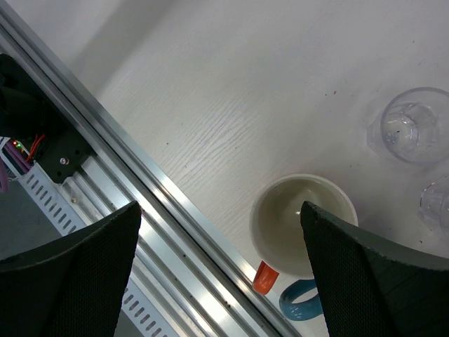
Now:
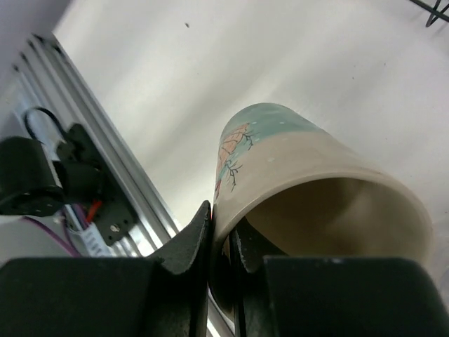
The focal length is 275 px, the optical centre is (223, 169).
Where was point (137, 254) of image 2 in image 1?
[93, 189]
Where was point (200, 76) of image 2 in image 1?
out of view
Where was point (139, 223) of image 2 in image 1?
[94, 154]
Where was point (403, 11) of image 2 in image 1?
out of view
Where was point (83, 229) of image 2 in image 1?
[22, 173]
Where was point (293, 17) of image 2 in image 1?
out of view
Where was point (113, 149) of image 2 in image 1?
[54, 81]
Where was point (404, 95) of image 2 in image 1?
out of view
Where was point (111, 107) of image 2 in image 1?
[50, 34]
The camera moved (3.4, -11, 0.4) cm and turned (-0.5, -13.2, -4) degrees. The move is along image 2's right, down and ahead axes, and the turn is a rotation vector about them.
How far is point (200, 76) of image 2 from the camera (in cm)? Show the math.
In image 1: out of view, so can't triangulate
Estimated depth ≈ 34.9 cm
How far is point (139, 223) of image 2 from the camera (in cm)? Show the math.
In image 1: (94, 154)
Lens distortion: small
Without the rotation = (94, 154) rotated by (0.5, 13.2, 4) degrees = (166, 147)
Shift in y = 147 − 223 = -76 px
Pixels from centre = 147 − 169 = -22 px
Depth = (focal length × move down − pixels from centre × move ahead) / shift = (275 × (-11) − (-22) × 0.4) / (-76) = (-3025 − (-8.8)) / (-76) = -3016.2 / (-76) = 39.7 cm
